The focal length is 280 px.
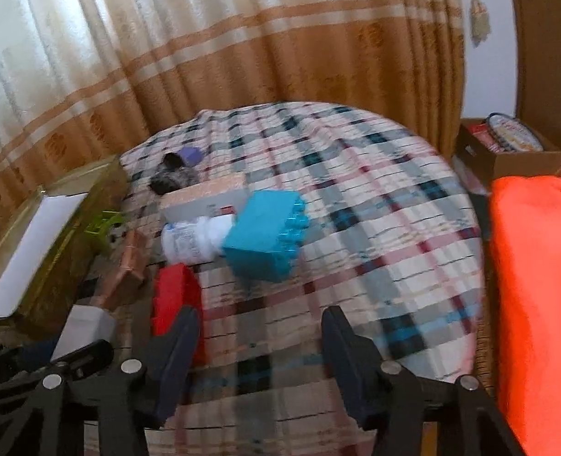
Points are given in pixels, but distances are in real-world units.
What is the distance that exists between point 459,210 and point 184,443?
23.9 cm

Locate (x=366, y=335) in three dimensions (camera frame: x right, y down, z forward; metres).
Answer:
(0.046, 0.056, 0.137)

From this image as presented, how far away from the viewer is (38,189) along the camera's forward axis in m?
0.35

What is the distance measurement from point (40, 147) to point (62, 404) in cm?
87.3

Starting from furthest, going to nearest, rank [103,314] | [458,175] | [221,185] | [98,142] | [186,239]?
1. [458,175]
2. [98,142]
3. [221,185]
4. [186,239]
5. [103,314]

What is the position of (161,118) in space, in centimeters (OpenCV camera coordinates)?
(-30.0, -28.7, 64.1)

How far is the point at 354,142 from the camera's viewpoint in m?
0.30

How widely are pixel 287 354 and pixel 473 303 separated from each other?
113mm

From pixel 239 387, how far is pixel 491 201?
436 millimetres

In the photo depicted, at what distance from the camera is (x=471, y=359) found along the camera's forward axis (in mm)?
113

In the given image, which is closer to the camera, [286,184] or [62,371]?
[62,371]

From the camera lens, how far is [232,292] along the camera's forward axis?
0.19 metres

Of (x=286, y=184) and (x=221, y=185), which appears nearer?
(x=221, y=185)

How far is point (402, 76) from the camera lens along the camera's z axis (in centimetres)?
63.6

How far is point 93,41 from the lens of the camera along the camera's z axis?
0.48m

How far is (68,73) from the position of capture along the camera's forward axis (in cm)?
48.2

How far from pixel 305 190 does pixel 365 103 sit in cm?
64.1

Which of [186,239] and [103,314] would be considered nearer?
[103,314]

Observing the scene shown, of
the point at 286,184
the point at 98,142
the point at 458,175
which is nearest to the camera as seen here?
the point at 286,184

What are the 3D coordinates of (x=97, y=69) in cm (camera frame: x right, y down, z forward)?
(-47.5, -43.2, 54.7)

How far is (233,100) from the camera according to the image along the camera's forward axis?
0.63 metres

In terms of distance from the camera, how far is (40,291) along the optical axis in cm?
17.1

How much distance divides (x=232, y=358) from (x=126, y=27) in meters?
0.73
